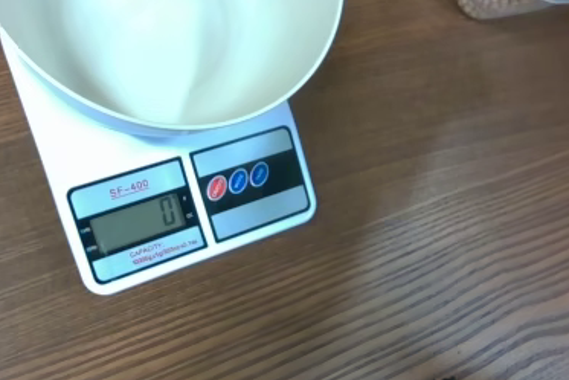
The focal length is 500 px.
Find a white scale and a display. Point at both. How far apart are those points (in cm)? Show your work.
White scale: at (168, 200), depth ≈ 28.6 cm
Display: at (144, 220), depth ≈ 28.2 cm
Offset in the image plane ≈ 1.8 cm
Depth offset = 28.6 - 28.2 = 0.4 cm
Total distance = √(offset in the image plane² + depth offset²) = √(1.8² + 0.4²) = 1.8 cm
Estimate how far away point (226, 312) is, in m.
0.309
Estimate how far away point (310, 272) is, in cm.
32.7
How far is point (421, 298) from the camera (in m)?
0.349
